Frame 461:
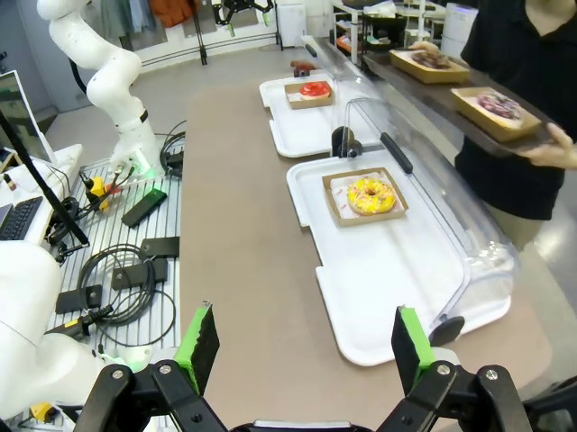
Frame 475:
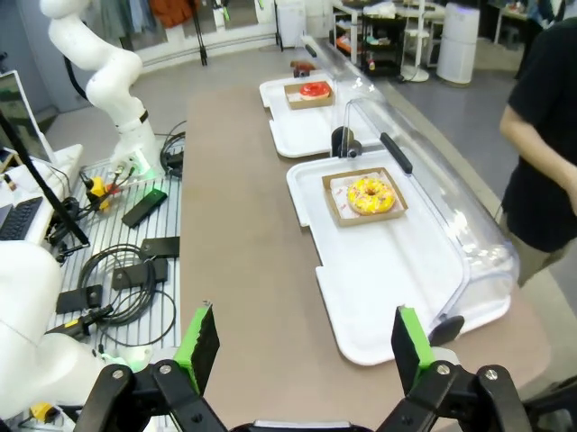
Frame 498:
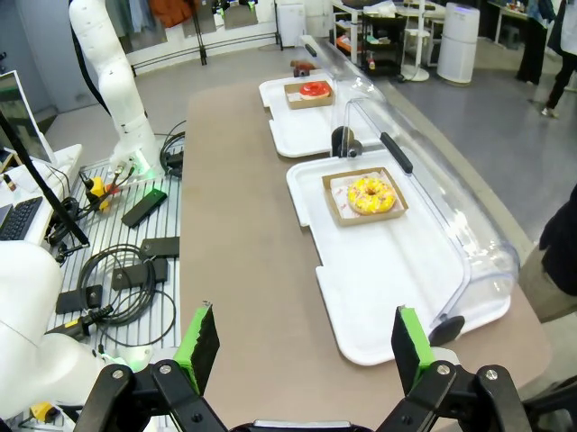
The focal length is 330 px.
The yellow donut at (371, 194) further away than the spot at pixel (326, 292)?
yep
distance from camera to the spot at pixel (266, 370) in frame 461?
44.6 centimetres
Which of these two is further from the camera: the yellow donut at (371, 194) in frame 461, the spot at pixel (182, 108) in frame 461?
the spot at pixel (182, 108) in frame 461
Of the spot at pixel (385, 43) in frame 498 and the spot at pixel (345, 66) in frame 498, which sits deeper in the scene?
the spot at pixel (385, 43) in frame 498
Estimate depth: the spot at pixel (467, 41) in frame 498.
256.1 centimetres
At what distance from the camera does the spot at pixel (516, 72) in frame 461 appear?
48.1 centimetres
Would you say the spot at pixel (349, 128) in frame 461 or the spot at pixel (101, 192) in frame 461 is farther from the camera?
the spot at pixel (101, 192) in frame 461
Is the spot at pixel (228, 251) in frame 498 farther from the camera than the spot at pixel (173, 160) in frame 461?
nope
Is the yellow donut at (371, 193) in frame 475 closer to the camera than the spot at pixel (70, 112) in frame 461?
yep
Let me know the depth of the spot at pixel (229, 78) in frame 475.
323.0 centimetres
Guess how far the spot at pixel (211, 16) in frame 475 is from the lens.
349.4 centimetres
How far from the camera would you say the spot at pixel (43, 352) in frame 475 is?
32.8 centimetres
